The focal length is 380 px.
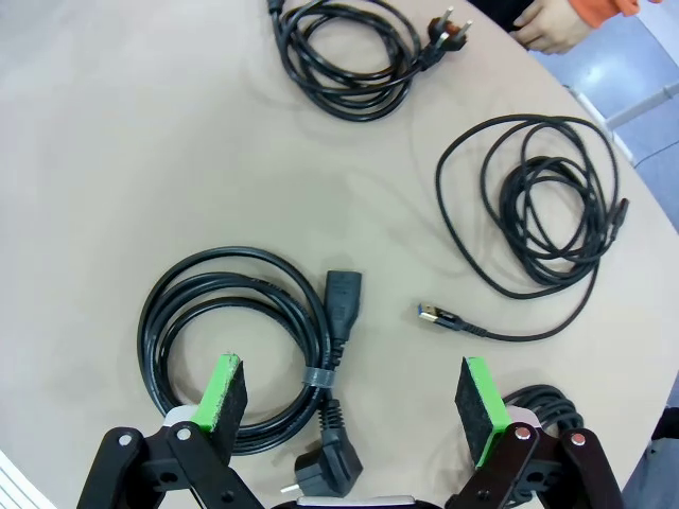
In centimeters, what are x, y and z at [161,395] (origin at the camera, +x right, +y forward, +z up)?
(-11.4, 21.8, -8.4)

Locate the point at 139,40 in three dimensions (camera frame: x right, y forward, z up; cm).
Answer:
(-17.0, 25.5, 18.9)

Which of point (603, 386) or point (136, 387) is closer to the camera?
point (136, 387)

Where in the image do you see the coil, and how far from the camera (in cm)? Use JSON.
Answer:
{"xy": [350, 48], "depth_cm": 28.7}

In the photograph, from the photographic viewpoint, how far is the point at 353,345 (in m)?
0.257

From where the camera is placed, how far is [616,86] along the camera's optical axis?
158.0 cm

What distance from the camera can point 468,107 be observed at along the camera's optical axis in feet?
0.983

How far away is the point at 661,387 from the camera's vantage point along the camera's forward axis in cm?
31.3

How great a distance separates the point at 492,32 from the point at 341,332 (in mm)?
328

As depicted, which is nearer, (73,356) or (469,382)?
(469,382)

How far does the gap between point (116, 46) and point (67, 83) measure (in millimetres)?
53

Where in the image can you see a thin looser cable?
(546, 207)

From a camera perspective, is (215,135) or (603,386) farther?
(603,386)

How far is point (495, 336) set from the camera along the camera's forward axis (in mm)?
270

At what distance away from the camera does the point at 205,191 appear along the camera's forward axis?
25.1 centimetres

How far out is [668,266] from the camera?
0.333m

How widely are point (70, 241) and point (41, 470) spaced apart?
18.3 cm

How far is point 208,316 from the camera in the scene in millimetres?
242

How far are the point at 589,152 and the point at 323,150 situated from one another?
274 millimetres
